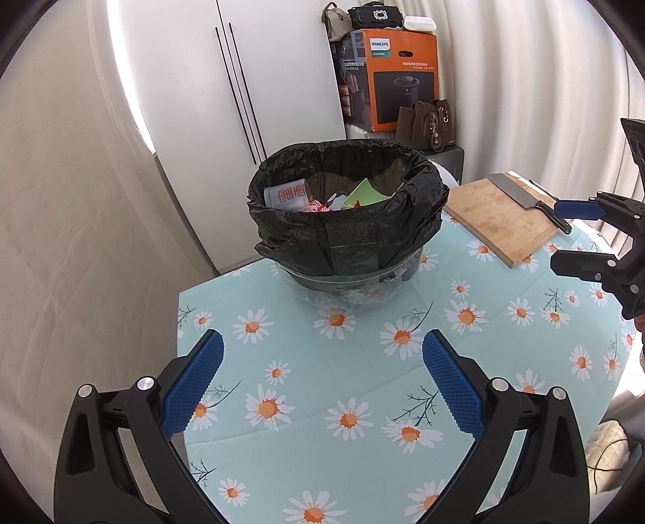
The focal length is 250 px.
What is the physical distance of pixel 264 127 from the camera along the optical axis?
3.607 ft

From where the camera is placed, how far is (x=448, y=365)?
8.2 cm

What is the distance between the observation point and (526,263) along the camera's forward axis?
35.0 centimetres

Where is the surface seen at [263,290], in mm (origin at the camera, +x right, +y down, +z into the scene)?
(-100, 50, 420)

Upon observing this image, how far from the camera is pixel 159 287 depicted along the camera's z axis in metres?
0.71

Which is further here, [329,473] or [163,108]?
[163,108]

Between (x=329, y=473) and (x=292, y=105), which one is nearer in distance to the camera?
(x=329, y=473)

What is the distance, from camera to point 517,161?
29.66 inches

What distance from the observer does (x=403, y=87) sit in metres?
0.91

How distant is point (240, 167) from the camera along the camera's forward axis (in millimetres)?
1184

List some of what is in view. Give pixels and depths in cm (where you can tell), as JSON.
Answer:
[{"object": "clear plastic cup", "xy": [287, 196]}, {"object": "green card", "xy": [365, 193], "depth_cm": 39.7}, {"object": "trash bin", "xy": [346, 225], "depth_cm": 22.6}, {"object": "daisy tablecloth", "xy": [354, 362], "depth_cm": 30.3}]

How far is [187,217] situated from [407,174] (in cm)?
127.0

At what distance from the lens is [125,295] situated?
502 millimetres

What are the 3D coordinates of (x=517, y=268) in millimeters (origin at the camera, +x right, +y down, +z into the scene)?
(356, 12, 348)

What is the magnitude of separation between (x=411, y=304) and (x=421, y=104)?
908 mm

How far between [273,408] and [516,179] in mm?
796

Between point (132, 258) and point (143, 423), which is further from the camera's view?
point (132, 258)

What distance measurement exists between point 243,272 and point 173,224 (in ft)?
2.69
